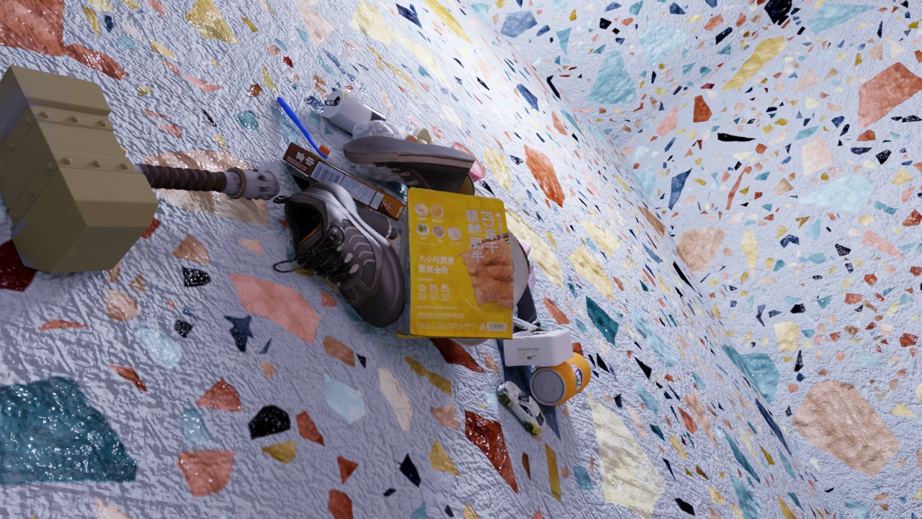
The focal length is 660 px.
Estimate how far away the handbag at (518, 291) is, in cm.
107.3
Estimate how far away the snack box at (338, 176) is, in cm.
107.5
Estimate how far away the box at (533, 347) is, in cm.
119.8
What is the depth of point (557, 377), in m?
1.194
